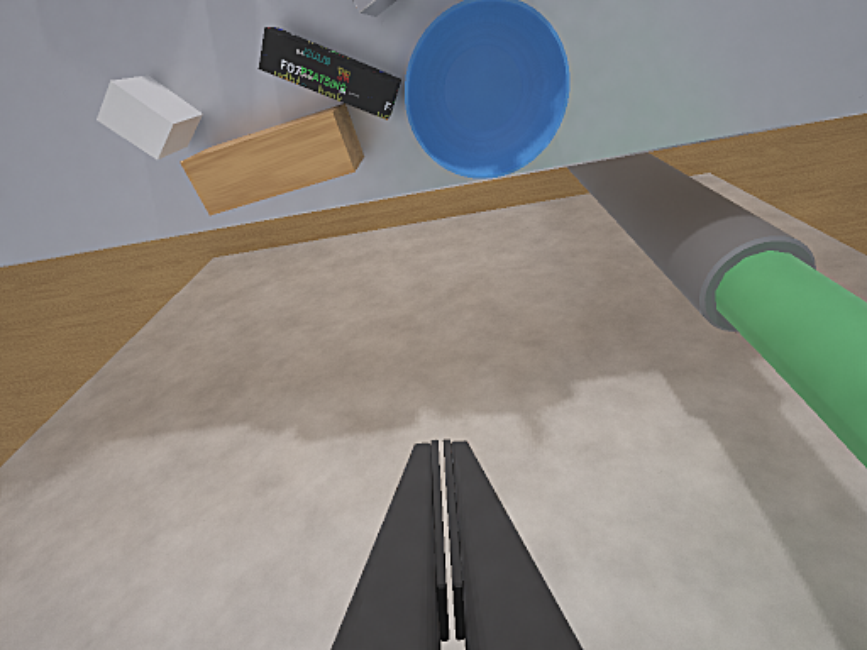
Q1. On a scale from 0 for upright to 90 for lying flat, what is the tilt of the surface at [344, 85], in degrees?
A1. 90 degrees

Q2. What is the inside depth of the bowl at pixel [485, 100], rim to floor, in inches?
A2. 1.3in

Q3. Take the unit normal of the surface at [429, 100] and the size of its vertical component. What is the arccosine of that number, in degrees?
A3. 42 degrees

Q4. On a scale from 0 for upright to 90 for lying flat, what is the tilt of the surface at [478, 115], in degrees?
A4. 90 degrees

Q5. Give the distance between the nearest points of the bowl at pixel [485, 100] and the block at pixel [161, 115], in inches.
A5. 5.9in

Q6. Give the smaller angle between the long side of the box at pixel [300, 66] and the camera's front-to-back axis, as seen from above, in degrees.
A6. 71 degrees

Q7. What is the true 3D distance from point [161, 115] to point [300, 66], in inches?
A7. 3.7in

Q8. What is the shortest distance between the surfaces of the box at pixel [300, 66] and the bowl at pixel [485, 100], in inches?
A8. 0.2in

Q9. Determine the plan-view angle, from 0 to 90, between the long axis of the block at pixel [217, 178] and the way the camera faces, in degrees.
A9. 72 degrees

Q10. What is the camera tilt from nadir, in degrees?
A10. 32 degrees

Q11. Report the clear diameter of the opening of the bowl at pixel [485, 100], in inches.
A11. 3.9in

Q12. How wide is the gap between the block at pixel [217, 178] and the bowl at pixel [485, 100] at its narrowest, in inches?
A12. 1.7in

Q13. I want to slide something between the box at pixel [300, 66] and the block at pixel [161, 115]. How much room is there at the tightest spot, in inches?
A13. 2.5in

